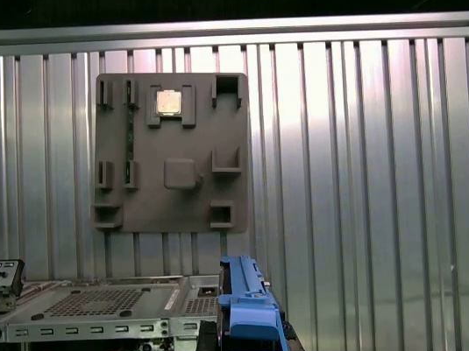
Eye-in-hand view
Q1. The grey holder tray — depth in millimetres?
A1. 468 millimeters

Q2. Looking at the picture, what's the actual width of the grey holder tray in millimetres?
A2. 205 millimeters

